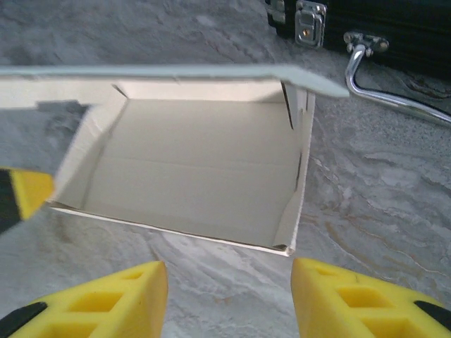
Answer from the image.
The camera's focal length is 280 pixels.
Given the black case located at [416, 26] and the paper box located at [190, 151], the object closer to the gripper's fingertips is the paper box.
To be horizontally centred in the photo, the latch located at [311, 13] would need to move left.
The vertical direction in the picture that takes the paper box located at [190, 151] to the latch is up.
